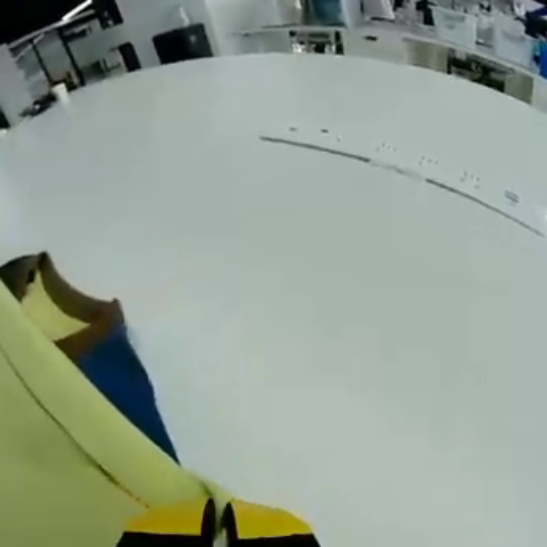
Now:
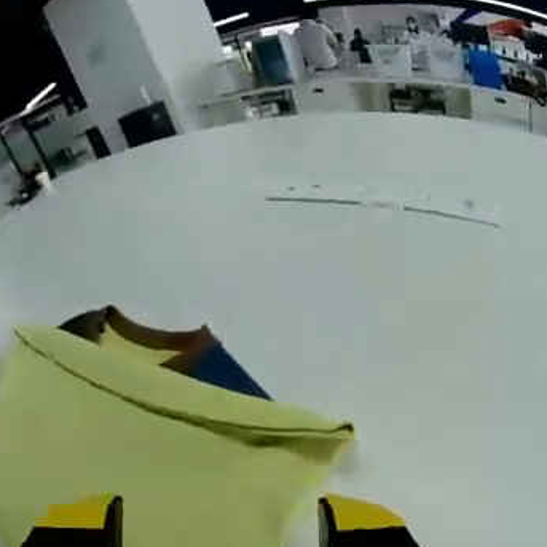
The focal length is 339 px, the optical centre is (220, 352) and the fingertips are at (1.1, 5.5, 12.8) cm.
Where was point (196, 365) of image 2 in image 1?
[94, 349]
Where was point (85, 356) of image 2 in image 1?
[1, 312]
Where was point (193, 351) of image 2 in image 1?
[99, 328]
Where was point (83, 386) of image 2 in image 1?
out of view
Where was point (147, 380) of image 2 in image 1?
[41, 359]
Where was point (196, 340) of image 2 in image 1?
[104, 315]
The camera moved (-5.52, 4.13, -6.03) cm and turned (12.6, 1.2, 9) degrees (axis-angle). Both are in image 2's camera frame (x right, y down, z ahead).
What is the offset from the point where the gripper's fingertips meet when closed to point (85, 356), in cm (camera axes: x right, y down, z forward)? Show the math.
Same point in image 1: (1, 312)
Lens distortion: too large to triangulate
Estimated depth ≈ 28.2 cm
Right of the camera ≈ -11.8 cm
Down from the camera ≈ 0.3 cm
From the fingertips = (right, down, depth) - fingertips = (-11.8, 0.3, 28.2) - (1.1, 5.5, 12.8) = (-12.9, -5.2, 15.4) cm
Is that point where the fingertips would close? no
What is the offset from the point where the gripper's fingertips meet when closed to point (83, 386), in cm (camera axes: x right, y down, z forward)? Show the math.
Same point in image 1: out of view, so can't triangulate
Estimated depth ≈ 26.5 cm
Right of the camera ≈ -11.3 cm
Down from the camera ≈ 2.8 cm
From the fingertips = (right, down, depth) - fingertips = (-11.3, 2.8, 26.5) - (1.1, 5.5, 12.8) = (-12.4, -2.7, 13.7) cm
Is that point where the fingertips would close? no
